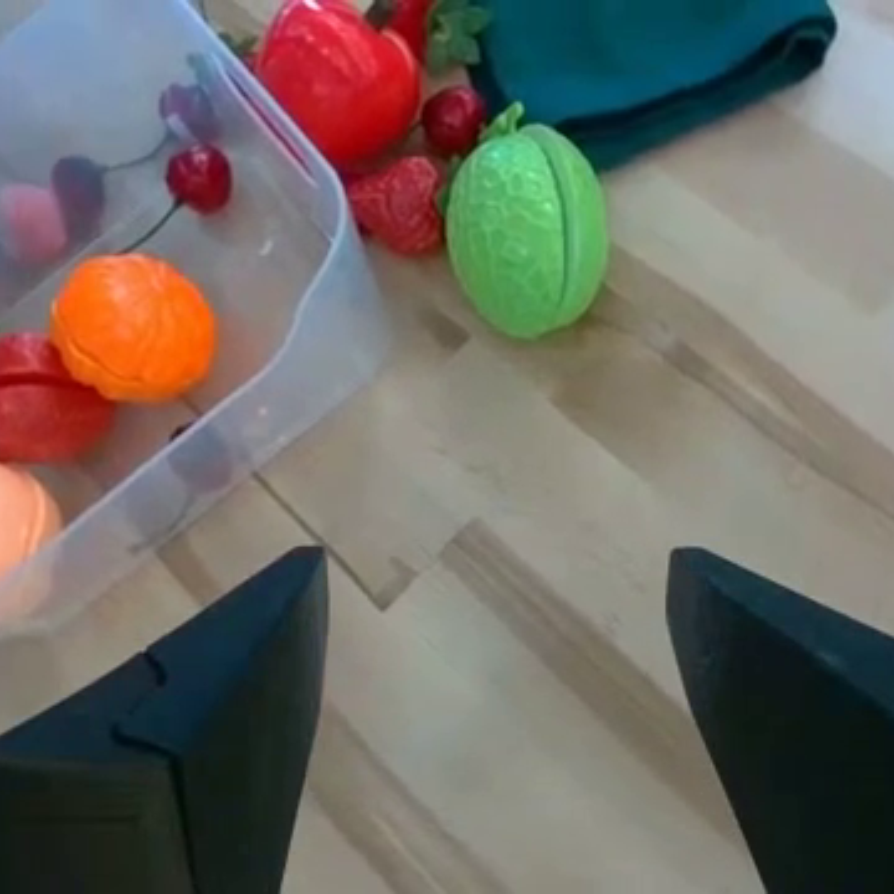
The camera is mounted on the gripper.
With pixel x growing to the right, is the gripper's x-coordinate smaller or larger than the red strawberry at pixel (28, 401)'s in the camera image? larger
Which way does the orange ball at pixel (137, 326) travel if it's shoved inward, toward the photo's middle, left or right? right
